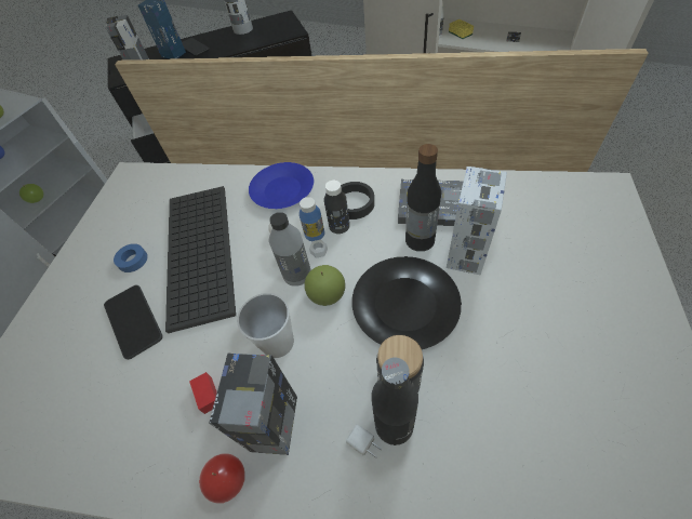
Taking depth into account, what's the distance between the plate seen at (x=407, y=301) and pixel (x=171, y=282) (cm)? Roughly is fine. 47 cm
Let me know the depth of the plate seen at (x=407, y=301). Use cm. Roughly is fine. About 74 cm.
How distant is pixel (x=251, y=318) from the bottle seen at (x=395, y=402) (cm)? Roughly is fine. I get 31 cm.
